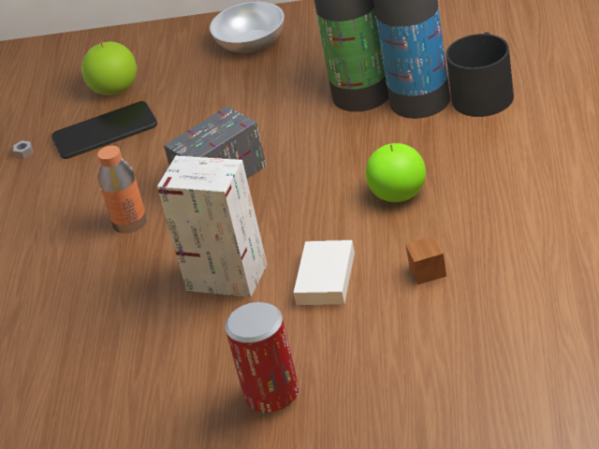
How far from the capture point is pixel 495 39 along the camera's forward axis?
7.192ft

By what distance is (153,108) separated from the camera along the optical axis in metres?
2.35

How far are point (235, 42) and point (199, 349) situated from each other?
0.64 meters

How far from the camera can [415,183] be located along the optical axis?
2.03m

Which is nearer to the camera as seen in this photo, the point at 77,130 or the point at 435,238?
the point at 435,238

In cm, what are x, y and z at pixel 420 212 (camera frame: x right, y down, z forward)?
(16.0, -1.5, 204.1)

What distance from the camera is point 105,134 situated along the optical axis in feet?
7.54

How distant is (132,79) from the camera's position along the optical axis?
2.37m

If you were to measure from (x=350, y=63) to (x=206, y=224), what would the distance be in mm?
413

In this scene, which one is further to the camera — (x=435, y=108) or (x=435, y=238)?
(x=435, y=108)

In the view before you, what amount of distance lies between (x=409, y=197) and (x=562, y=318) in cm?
30.3

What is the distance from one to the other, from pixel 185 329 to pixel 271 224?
0.22 meters

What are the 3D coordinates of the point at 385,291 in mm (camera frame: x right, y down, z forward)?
(107, 84, 1932)

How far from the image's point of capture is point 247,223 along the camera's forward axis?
1936mm

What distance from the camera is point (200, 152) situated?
6.872 ft

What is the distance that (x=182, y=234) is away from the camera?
6.333 ft

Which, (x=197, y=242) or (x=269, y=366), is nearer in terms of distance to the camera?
(x=269, y=366)
